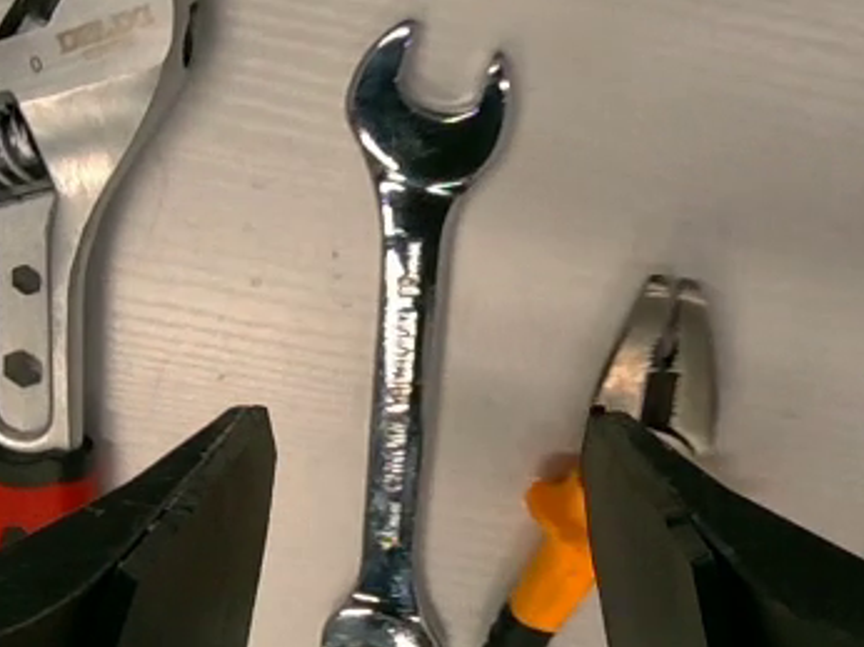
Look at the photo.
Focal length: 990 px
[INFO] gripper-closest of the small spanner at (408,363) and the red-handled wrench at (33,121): The small spanner
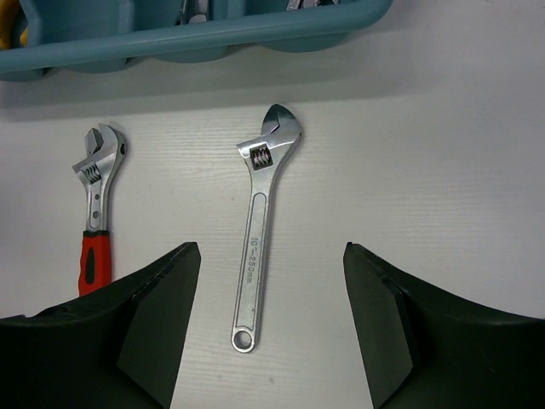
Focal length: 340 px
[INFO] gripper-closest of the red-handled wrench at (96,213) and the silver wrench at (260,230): The silver wrench
